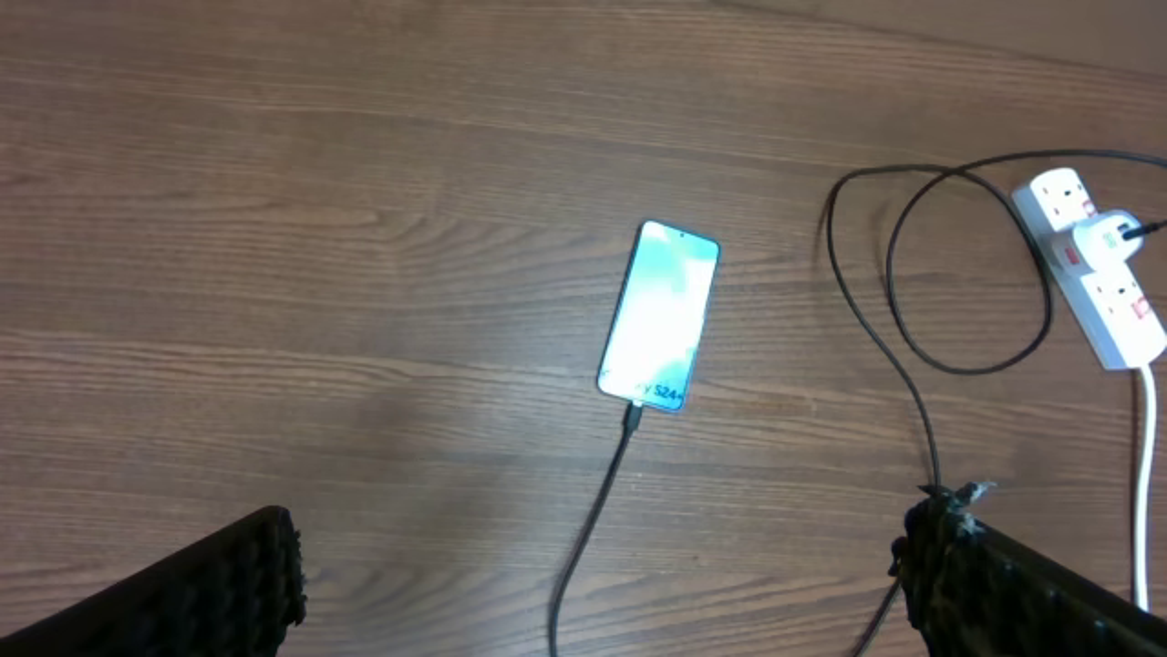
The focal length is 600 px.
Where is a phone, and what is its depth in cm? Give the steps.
Pixel: (650, 354)
Edge pixels: (638, 400), (685, 232)
Size in the image = √((685 - 638)² + (400 - 232)²) = 174 px
Actual size ≈ 15.5 cm
Depth = focal length · actual size / size in the image = 600 · 15.5 / 174 = 53.4 cm
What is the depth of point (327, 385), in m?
0.468
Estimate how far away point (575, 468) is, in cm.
48.8
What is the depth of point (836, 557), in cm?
51.2
